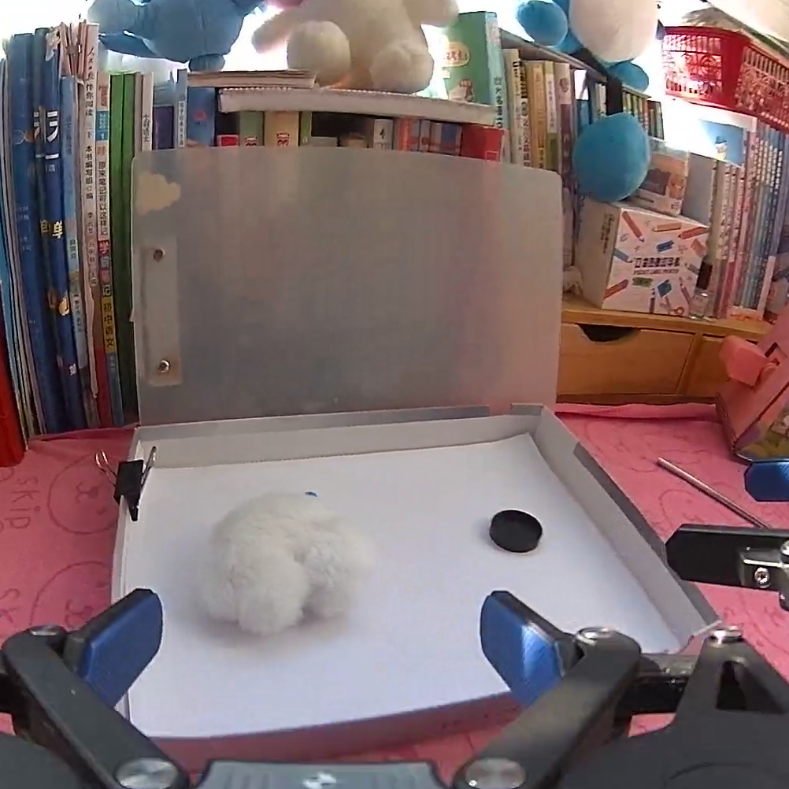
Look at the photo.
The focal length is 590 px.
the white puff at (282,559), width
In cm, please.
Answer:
around 7.5 cm
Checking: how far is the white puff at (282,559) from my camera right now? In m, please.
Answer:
around 0.278 m
